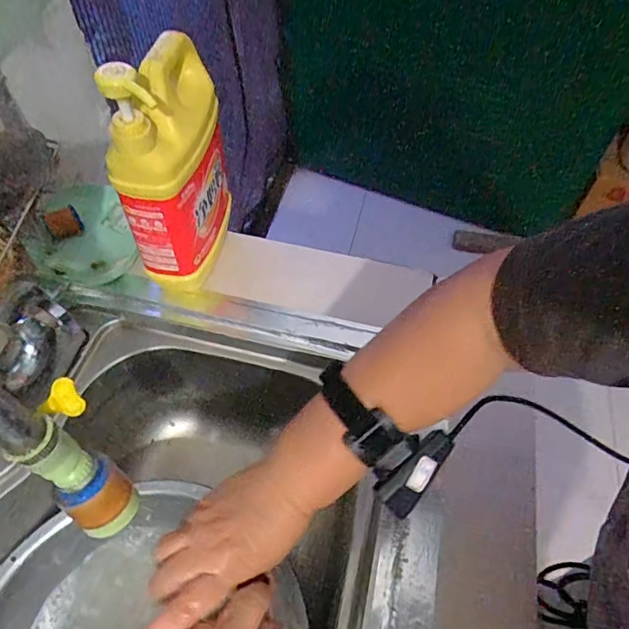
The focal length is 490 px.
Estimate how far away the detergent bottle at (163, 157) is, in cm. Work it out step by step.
Edge pixels: (164, 31), (199, 283)
Real span ≈ 24.2 cm
Apparent span = √((199 − 164)² + (283 − 31)²) = 254 px
Depth = focal length × real span ÷ apparent span = 490 × 24.2 ÷ 254 = 46.7 cm
